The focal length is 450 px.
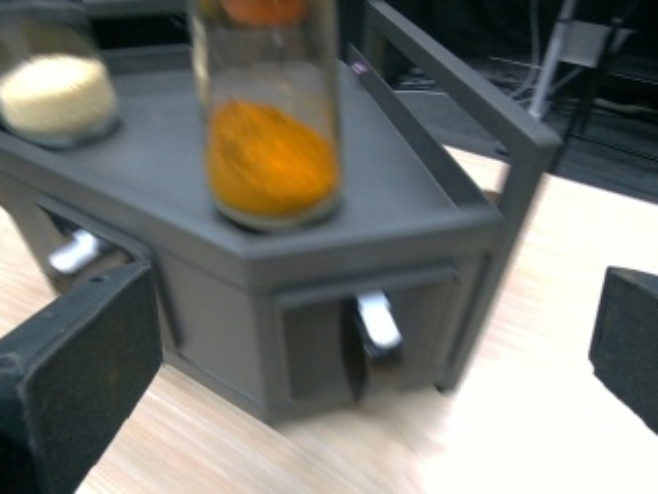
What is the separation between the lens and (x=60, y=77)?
0.239 metres

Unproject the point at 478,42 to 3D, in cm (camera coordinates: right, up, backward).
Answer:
(86.3, 118.4, -256.5)

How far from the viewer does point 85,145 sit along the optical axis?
263 mm

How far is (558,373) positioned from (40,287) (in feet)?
1.179

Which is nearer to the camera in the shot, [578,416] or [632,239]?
[578,416]

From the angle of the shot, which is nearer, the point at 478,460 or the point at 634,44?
the point at 478,460

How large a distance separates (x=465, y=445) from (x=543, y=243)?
19.4cm

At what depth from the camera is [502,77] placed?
2.517 meters

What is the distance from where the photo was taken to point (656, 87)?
145.6 cm

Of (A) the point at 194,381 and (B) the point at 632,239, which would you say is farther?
(B) the point at 632,239

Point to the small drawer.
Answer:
(364, 340)

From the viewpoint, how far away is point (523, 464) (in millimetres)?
233

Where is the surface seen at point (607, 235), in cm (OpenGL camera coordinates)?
(23.4, 1.0, -37.1)

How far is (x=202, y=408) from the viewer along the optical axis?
10.02 inches

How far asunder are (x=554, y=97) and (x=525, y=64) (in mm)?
283

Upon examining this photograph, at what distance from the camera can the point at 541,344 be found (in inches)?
11.51

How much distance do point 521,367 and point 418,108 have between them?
2.345 meters

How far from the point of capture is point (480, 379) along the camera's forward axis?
0.895 ft
